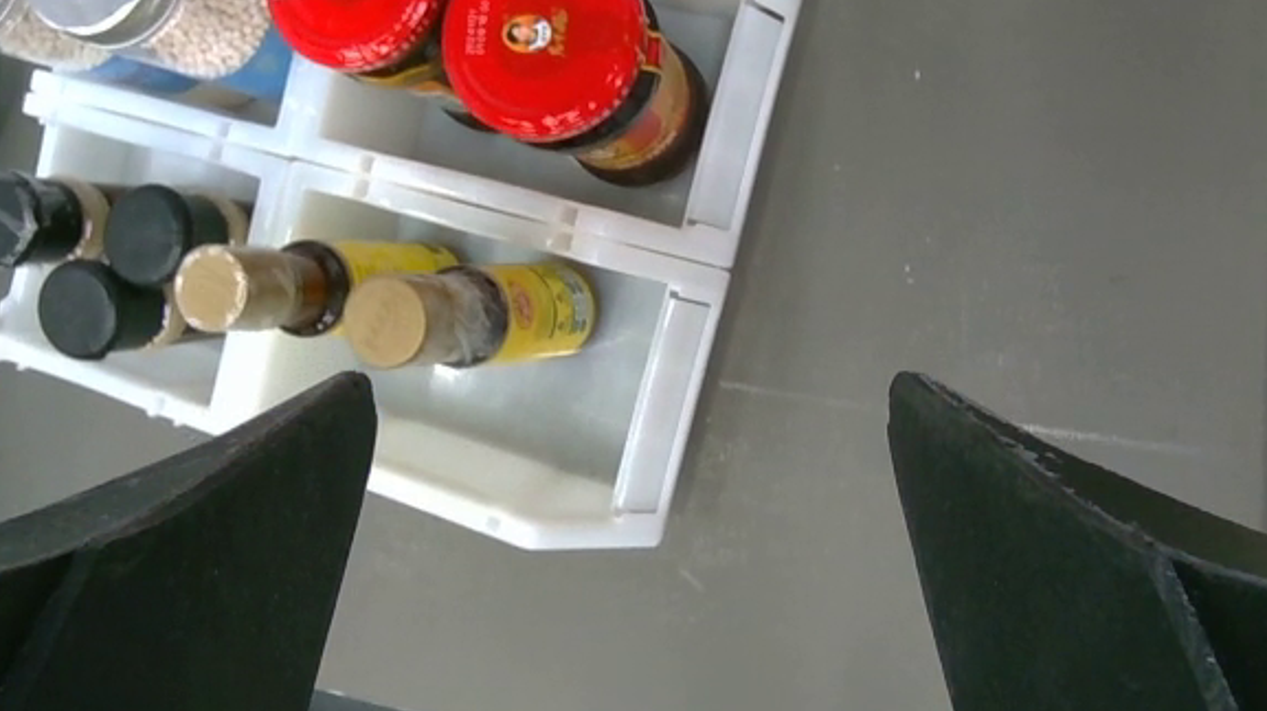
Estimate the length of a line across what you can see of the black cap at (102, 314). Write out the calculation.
True span ≈ 3.7 cm
Opposite edges: (102, 264), (102, 356)
Span in pixels = 356 − 264 = 92 px
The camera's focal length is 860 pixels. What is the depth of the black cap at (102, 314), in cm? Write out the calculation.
Distance = focal length × true span ÷ span in pixels = 860 × 3.7 ÷ 92 = 34.6 cm
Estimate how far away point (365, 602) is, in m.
0.43
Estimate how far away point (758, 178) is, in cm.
38.8
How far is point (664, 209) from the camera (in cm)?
39.0
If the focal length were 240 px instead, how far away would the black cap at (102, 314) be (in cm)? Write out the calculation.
Distance = focal length × true span ÷ span in pixels = 240 × 3.7 ÷ 92 = 9.7 cm
